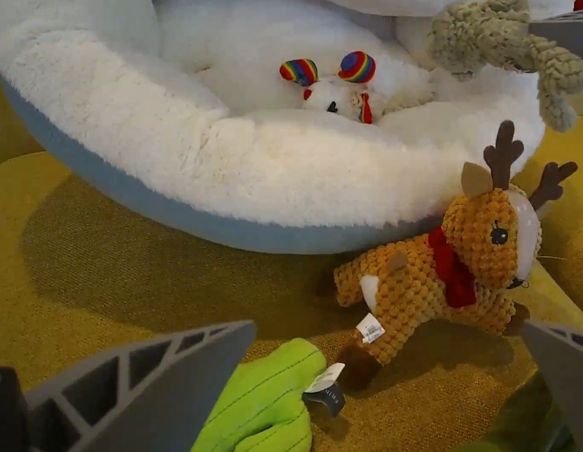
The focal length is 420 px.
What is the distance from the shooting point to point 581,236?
426mm

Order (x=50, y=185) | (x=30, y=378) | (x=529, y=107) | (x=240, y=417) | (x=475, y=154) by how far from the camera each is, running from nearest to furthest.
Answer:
(x=240, y=417) → (x=30, y=378) → (x=475, y=154) → (x=529, y=107) → (x=50, y=185)

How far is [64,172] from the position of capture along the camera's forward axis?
44.7 cm

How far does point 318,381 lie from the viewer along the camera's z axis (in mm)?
241

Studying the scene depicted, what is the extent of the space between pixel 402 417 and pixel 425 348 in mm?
58

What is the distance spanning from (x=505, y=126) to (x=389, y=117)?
135 mm

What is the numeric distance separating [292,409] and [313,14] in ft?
1.28

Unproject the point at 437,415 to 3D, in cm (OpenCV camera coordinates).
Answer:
(9.0, 12.3, 25.0)

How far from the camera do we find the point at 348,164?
10.98 inches

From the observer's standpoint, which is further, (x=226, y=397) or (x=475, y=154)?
(x=475, y=154)

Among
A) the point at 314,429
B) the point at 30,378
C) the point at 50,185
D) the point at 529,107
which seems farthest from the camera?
the point at 50,185

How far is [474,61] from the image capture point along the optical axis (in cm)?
29.4

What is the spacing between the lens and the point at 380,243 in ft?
0.99

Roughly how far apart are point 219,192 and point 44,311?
0.17 m

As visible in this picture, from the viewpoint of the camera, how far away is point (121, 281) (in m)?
0.33

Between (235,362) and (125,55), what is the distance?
262 millimetres

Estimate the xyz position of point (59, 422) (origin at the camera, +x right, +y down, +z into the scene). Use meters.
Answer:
(-0.042, 0.034, 0.073)

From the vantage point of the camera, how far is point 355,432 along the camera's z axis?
24.2cm

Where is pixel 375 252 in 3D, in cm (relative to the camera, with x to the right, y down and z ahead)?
(5.6, 1.9, 28.4)

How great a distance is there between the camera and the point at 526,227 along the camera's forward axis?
0.801ft

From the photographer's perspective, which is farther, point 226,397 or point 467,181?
point 467,181

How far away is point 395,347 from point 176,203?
0.539ft
